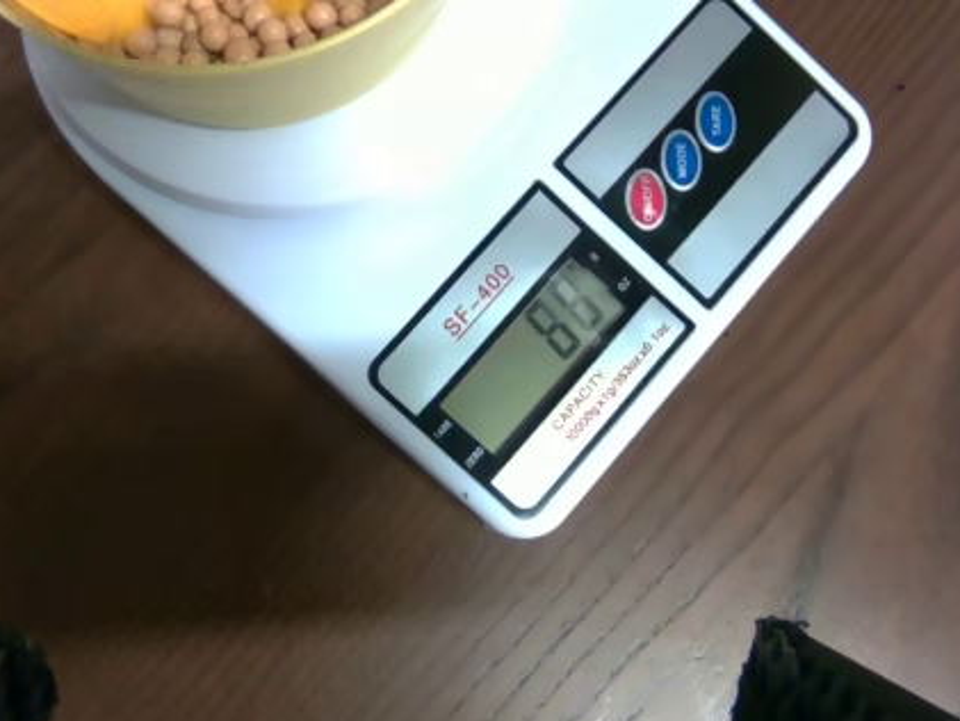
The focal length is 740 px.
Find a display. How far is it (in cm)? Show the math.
Position in the image: (548, 338)
Endpoints: (467, 430), (601, 280)
Apparent size = sqrt((601 - 467)^2 + (430 - 280)^2) = 201 px
Physical size: about 5.2 cm
Distance from the camera = focal length * physical size / apparent size = 740 * 5.2 / 201 = 19.1 cm
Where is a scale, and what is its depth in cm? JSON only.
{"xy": [498, 238], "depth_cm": 18.7}
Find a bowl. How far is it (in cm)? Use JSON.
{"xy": [281, 90], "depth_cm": 15.2}
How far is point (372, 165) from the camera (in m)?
0.182
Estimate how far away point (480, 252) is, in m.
0.186
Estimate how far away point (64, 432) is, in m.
0.201
